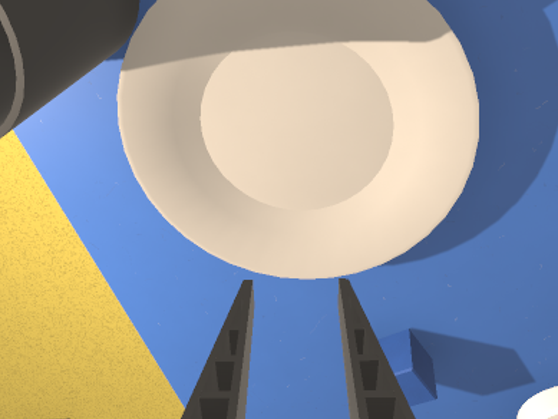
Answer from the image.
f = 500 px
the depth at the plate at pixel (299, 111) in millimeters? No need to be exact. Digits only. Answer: 287
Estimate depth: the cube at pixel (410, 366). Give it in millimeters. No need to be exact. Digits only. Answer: 347
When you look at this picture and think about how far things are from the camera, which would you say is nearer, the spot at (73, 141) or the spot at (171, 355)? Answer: spot at (73, 141)
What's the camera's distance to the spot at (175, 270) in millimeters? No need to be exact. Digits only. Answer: 377
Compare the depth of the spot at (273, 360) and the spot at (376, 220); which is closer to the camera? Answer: spot at (376, 220)
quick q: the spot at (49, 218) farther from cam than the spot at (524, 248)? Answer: yes
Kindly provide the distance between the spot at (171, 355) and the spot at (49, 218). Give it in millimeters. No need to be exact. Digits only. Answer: 1315
